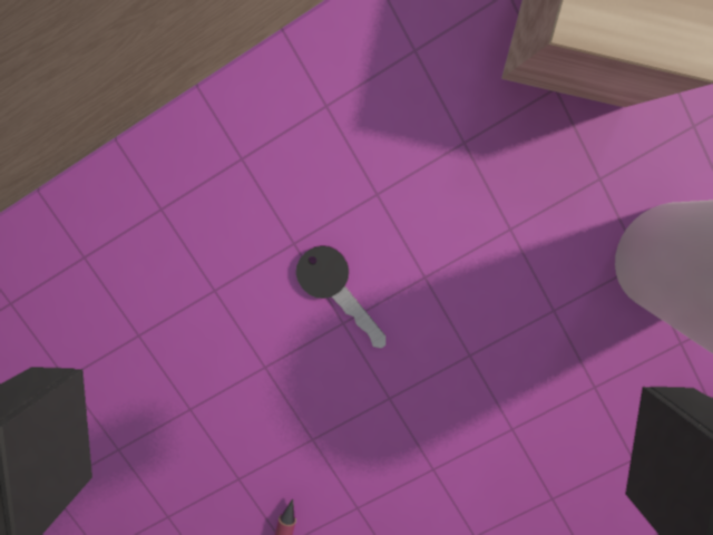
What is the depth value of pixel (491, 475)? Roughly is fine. 23 cm.
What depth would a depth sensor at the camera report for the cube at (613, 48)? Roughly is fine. 14 cm.
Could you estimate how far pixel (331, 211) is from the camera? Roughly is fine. 21 cm.
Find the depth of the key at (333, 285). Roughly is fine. 21 cm.
